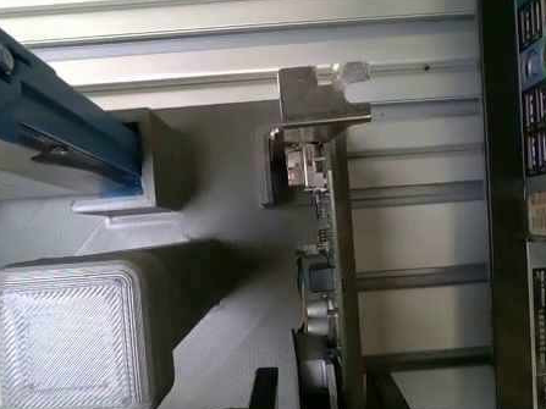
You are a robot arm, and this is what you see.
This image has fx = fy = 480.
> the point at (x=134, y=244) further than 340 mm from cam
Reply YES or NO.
NO
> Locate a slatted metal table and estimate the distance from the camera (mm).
(x=203, y=34), 234 mm
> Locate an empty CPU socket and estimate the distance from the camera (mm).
can't see any empty CPU socket
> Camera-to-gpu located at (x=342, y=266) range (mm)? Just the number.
141
